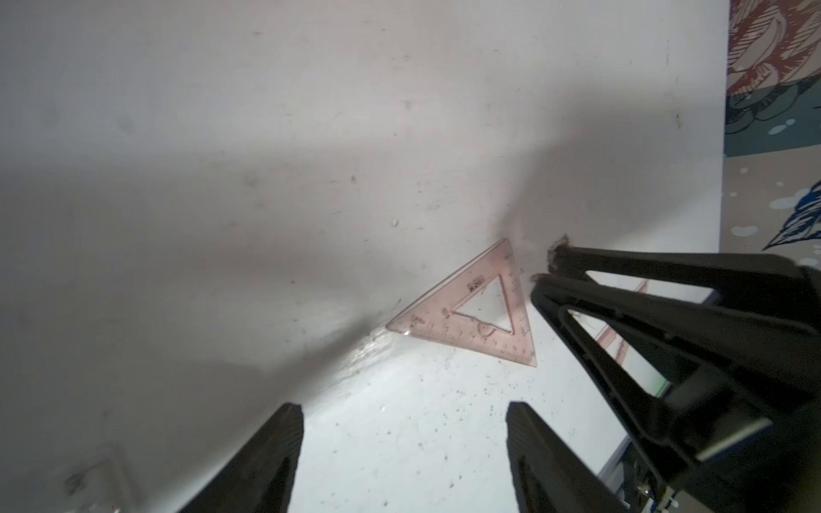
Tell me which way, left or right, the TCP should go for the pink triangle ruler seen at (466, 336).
right

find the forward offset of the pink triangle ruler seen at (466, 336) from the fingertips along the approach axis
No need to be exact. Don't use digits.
fifty-six millimetres

